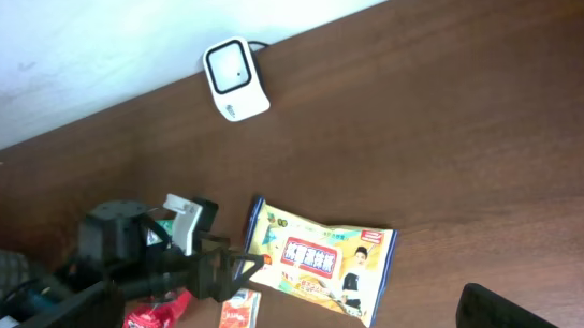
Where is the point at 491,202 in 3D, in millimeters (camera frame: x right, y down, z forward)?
(282, 54, 491)

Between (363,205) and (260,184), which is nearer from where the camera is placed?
(363,205)

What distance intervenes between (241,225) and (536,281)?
43.5cm

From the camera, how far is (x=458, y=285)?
46.9 centimetres

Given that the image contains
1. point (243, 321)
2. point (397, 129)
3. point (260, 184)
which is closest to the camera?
point (243, 321)

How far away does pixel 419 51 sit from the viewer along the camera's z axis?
1.973ft

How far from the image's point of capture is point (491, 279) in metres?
0.460

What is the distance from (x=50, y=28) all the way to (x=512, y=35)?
765mm

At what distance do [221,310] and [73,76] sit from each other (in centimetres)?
55.0

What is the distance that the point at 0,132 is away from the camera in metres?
0.827

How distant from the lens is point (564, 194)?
1.530ft

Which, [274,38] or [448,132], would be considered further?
[274,38]

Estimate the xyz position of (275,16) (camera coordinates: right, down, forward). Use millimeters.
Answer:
(-31, -274, 651)

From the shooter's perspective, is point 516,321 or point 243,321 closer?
point 516,321

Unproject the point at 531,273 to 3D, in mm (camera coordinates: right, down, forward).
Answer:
(312, 143, 448)

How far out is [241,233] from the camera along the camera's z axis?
596 mm

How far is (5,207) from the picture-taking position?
2.640ft

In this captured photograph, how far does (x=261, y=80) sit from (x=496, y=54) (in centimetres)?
40.5

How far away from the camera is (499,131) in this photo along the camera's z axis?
51.9 cm

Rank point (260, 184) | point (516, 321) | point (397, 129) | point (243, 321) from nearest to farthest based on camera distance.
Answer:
point (516, 321) → point (243, 321) → point (397, 129) → point (260, 184)

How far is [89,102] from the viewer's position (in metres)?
0.782

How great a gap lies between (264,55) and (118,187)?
40.5cm

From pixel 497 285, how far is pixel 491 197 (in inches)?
4.71
